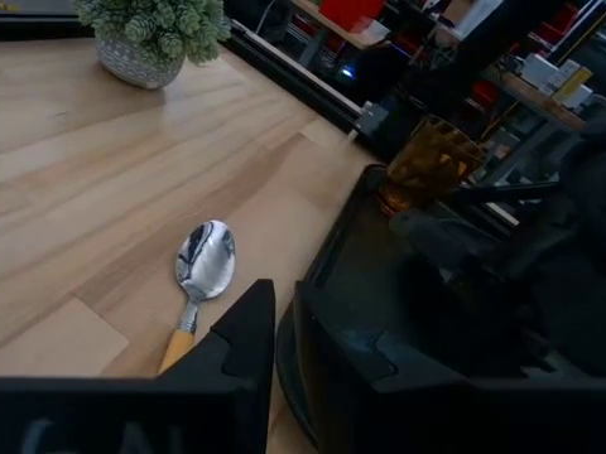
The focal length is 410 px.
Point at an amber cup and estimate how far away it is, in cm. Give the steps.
Pixel: (442, 157)
Edges: (395, 213), (460, 131)
Size in pixels = √((460 - 395)² + (213 - 131)²) = 105 px
Real size ≈ 12.3 cm
Distance from the camera = focal length × real size / size in pixels = 410 × 12.3 / 105 = 48.0 cm
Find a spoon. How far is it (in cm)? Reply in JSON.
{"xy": [206, 256], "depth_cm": 28.8}
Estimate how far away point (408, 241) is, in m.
0.261
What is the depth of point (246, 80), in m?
0.638
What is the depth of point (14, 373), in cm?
19.6
